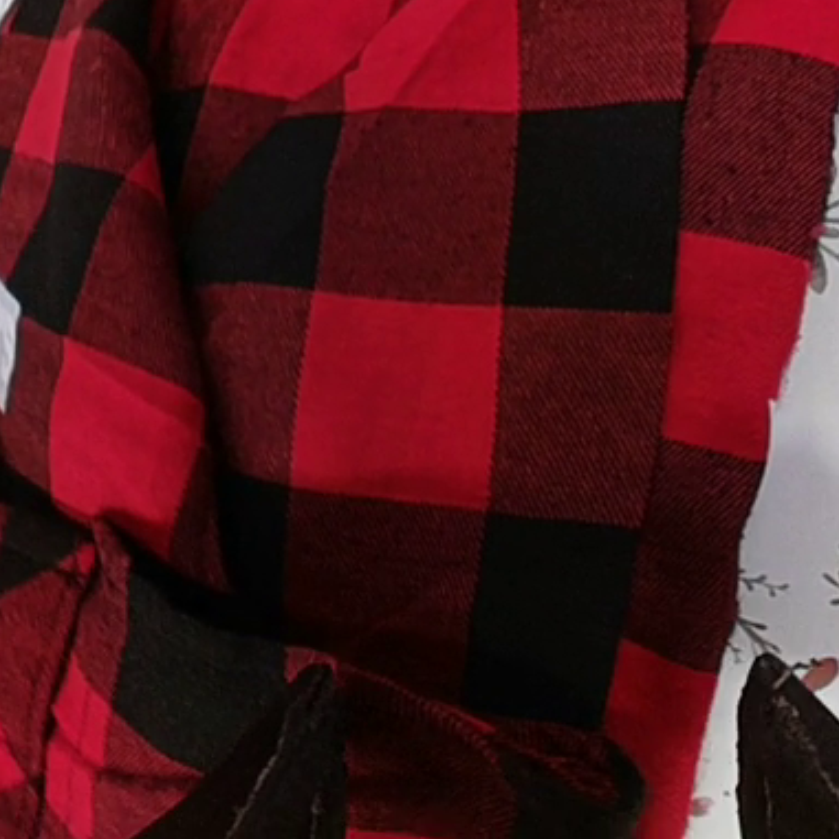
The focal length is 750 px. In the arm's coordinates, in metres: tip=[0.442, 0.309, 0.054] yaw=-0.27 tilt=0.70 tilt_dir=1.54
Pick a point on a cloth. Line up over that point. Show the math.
Cloth: pixel (353, 293)
Going straight down, the gripper lands at: (577, 649)
Gap right in the picture ≈ -0.039 m
Gap up in the picture ≈ 0.067 m
Picture right, in the arm's axes = (cos(yaw), sin(yaw)) = (cos(-0.27), sin(-0.27)) = (0.964, -0.267)
Picture up, in the arm's axes = (-sin(yaw), cos(yaw)) = (0.267, 0.964)
Move = gap right · picture right + gap up · picture up = -0.039 · (0.964, -0.267) + 0.067 · (0.267, 0.964) = (-0.020, 0.075) m
New position = tip + move = (0.442, 0.309) + (-0.020, 0.075) = (0.422, 0.384) m
Length of the move = √((-0.020)² + 0.075²) = 0.078 m
Lined up already (within 0.02 m)? 0.078 ≥ 0.02, so no
